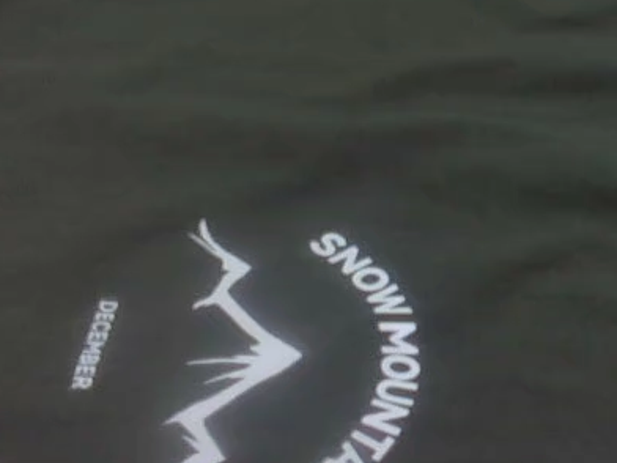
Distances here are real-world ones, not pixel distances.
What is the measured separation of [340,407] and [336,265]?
50mm

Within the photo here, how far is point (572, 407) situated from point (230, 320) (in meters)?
0.086

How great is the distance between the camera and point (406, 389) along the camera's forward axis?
342 mm

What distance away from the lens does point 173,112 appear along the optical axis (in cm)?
42.1

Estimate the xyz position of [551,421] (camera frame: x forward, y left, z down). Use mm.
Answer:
(336, -57, 45)

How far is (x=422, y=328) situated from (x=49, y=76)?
0.471 feet

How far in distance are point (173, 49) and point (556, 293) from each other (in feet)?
0.491

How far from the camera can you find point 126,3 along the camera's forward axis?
47.0 cm

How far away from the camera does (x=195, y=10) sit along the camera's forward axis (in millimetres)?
470

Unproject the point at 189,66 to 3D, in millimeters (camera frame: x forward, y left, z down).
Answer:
(442, 35, -50)

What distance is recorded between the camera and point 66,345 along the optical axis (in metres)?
0.350

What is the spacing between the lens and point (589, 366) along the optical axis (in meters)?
0.351

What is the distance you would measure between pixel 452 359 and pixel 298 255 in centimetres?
5.3

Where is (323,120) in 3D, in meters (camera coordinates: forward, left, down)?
(0.423, -0.004, -0.033)

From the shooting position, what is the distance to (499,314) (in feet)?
1.193

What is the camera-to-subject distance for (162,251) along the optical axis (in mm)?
377

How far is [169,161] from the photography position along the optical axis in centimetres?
40.5

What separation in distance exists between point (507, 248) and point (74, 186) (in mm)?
115
